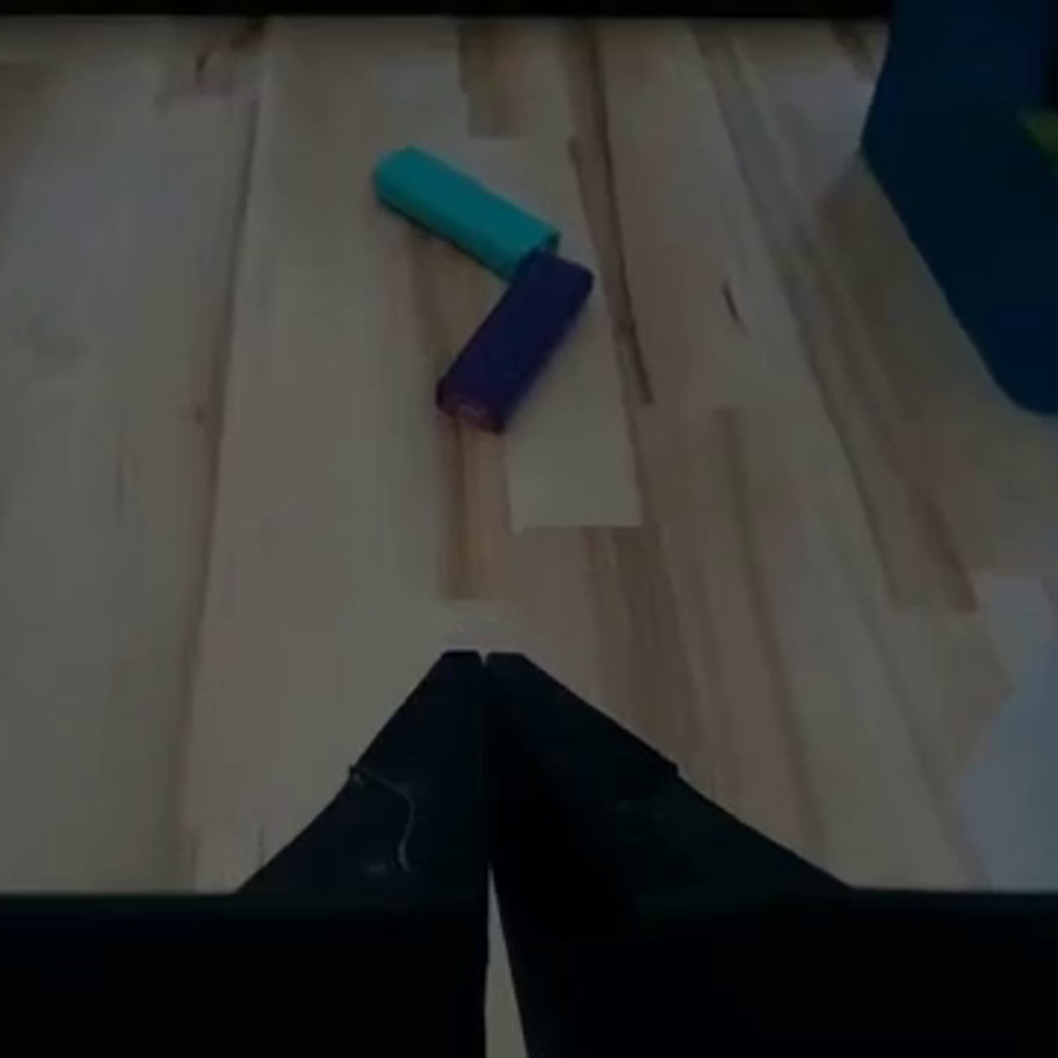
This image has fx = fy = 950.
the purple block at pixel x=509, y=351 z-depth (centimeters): 31.7
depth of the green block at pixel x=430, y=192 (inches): 14.3
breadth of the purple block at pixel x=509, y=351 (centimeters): 2.4
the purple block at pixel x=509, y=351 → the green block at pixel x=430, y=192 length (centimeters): 8.7
